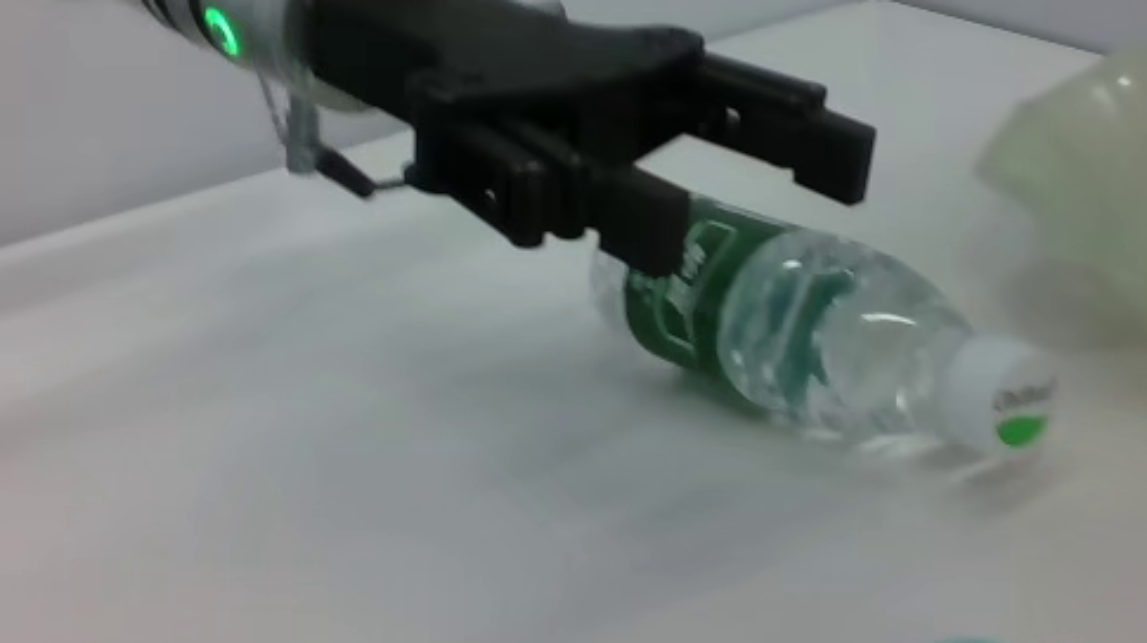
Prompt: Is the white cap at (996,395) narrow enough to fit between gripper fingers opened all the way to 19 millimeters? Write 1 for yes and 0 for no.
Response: 0

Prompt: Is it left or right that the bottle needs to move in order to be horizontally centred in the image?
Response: left

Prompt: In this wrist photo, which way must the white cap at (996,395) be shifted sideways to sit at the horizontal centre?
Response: left

